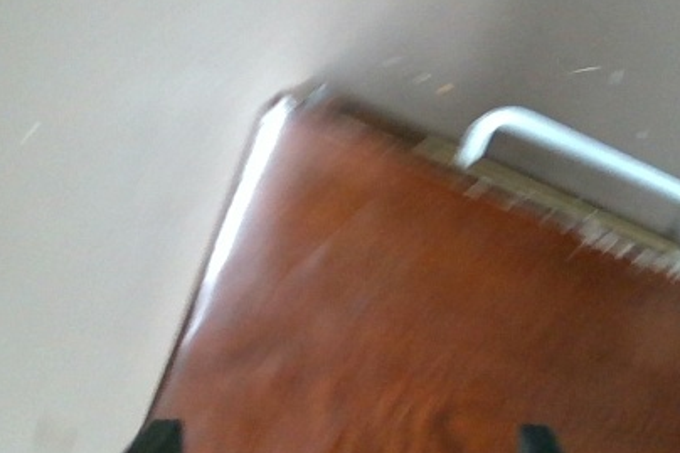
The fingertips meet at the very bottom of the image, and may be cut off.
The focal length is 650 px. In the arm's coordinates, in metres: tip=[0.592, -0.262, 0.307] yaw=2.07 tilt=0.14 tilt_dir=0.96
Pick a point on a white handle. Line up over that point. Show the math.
White handle: pixel (524, 123)
Going straight down, the gripper lands at: (350, 292)
Offset right in the picture ≈ 0.127 m
Offset up in the picture ≈ 0.046 m
Picture right, in the arm's axes = (cos(yaw), sin(yaw)) = (cos(2.07), sin(2.07)) = (-0.479, 0.878)
Picture up, in the arm's axes = (-sin(yaw), cos(yaw)) = (-0.878, -0.479)
Move = offset right * picture right + offset up * picture up = 0.127 * (-0.479, 0.878) + 0.046 * (-0.878, -0.479) = (-0.101, 0.089) m
Goal = tip + move = (0.592, -0.262) + (-0.101, 0.089) = (0.491, -0.173) m
Length of the move = sqrt((-0.101)^2 + 0.089^2) = 0.135 m
Lined up already (within 0.02 m)? 0.135 >= 0.02, so no
